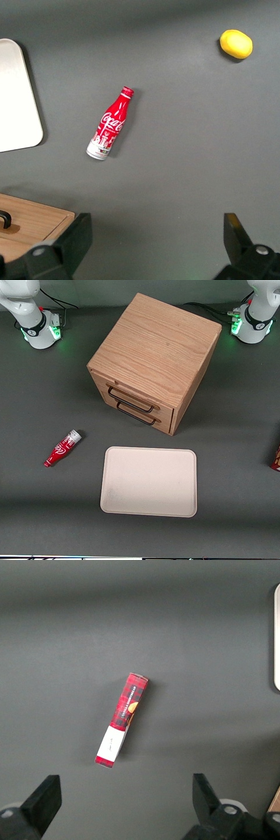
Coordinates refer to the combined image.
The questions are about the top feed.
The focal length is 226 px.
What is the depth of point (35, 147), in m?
0.59
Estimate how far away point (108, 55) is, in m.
0.56
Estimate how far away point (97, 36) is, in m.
0.55
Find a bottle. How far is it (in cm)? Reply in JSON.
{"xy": [111, 122], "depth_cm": 54.0}
